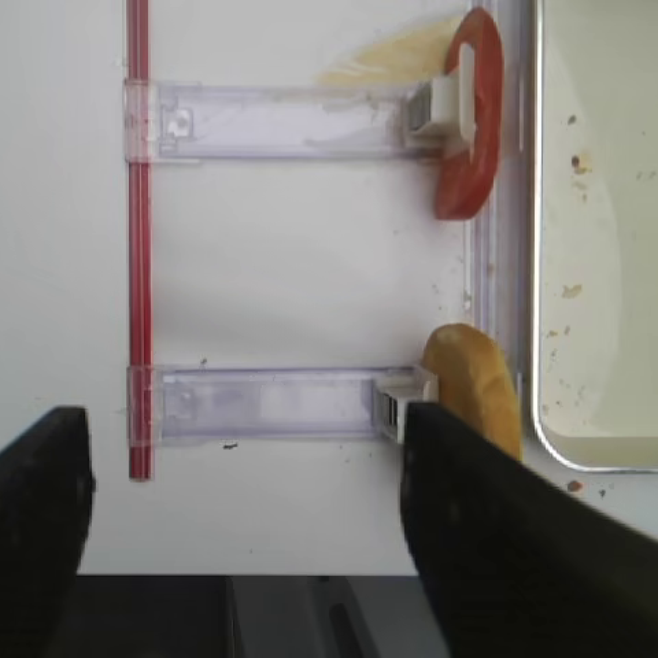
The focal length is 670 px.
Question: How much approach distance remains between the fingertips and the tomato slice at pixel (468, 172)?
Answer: Looks like 0.177 m.

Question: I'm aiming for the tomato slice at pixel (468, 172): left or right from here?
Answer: Hmm, right.

